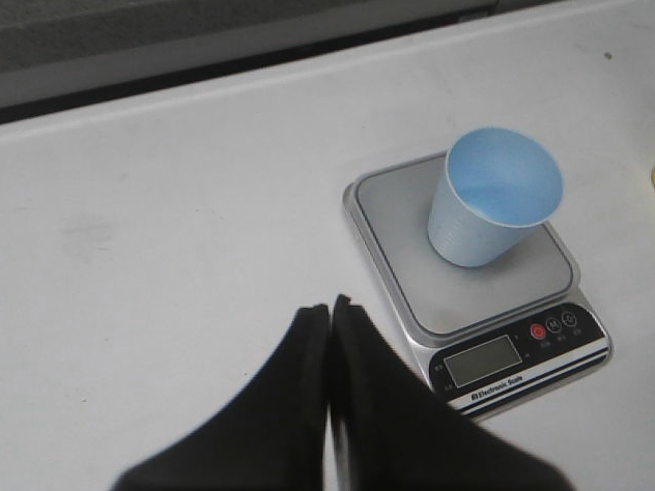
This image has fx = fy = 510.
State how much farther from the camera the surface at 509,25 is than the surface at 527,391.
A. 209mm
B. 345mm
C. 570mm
A
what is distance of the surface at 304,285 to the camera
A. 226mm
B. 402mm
B
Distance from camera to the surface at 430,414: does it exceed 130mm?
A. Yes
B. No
B
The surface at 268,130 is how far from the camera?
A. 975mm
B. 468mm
B
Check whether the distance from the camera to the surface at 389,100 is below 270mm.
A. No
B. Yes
A
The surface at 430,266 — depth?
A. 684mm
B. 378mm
B
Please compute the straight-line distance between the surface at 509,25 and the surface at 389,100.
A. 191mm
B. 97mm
A
